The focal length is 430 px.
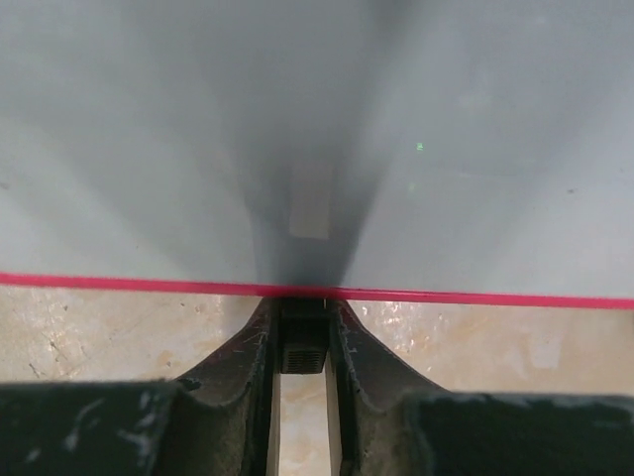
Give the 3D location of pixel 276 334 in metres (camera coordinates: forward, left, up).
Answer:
(0.098, 0.009, -0.022)

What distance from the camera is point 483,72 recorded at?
145 millimetres

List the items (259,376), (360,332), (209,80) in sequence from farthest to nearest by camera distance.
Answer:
(209,80) > (360,332) > (259,376)

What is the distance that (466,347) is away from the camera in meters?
0.16

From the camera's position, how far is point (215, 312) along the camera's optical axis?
5.98 inches

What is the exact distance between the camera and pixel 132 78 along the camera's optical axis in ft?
0.44

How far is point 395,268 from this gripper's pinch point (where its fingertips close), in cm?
3.3

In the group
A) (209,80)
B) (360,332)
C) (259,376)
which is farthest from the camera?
(209,80)

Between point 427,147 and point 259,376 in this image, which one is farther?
point 427,147

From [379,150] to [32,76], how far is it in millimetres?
112

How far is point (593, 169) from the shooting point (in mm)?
152

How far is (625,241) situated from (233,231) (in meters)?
0.14

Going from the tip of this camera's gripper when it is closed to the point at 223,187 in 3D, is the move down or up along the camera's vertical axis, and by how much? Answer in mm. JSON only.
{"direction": "up", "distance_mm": 38}

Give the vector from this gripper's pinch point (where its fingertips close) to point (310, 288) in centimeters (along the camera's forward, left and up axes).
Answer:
(0.3, -0.1, 0.4)

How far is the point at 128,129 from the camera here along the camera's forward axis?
137 mm

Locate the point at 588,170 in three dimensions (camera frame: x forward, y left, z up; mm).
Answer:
(152, -97, 24)

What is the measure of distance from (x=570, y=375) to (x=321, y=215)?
120 millimetres

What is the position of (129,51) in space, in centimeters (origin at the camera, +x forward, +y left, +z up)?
(13.3, 5.9, 5.8)

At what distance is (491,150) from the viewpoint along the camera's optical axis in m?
0.15

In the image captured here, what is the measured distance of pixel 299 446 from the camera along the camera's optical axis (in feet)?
0.54

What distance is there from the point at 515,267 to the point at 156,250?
0.13m

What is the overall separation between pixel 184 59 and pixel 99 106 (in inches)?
1.21

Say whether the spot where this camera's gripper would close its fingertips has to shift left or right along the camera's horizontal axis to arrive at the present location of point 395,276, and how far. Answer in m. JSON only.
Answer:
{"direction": "right", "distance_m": 0.031}

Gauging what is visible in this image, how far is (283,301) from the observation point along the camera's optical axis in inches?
5.17
